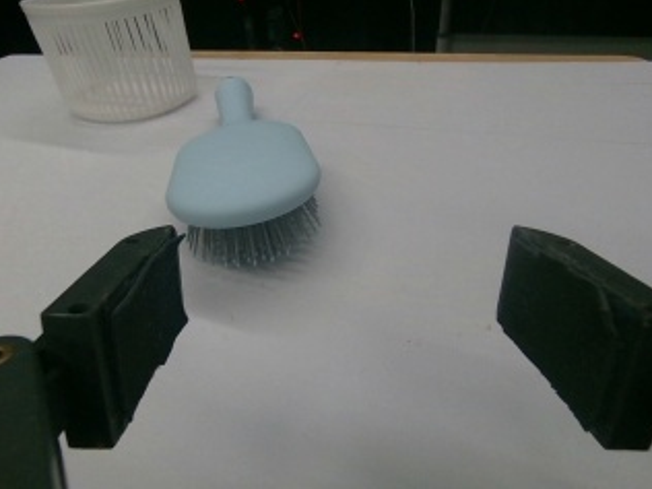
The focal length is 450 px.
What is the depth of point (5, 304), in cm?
21.4
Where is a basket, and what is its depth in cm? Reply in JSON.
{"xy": [110, 36], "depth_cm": 33.4}
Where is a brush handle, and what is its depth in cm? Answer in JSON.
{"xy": [234, 93], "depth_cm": 32.8}
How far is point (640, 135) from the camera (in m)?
0.28
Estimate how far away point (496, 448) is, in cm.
14.0
